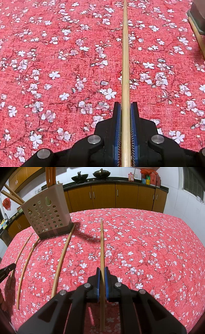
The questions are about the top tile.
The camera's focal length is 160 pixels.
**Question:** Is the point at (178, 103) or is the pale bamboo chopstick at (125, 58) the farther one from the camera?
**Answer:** pale bamboo chopstick at (125, 58)

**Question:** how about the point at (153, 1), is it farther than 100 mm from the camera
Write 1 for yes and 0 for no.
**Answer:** 1

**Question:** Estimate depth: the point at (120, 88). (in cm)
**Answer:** 14.3

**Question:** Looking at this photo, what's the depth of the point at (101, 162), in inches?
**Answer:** 2.7

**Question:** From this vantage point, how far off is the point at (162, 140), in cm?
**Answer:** 7.4

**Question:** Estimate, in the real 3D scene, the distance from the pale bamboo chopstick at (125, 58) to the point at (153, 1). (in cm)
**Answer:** 13.8

